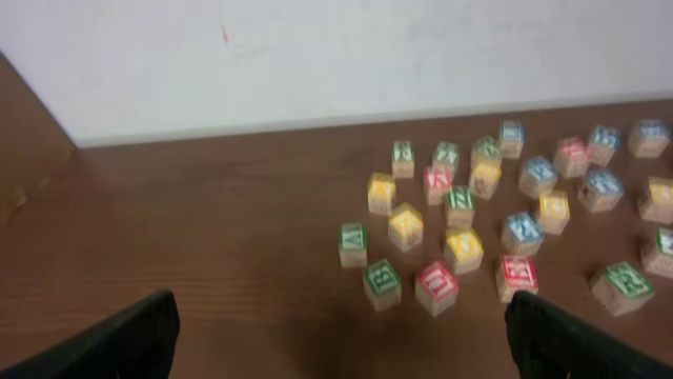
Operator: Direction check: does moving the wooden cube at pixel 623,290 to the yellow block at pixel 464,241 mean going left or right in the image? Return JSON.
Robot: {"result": "left"}
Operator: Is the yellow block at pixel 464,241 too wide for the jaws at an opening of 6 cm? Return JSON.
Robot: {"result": false}
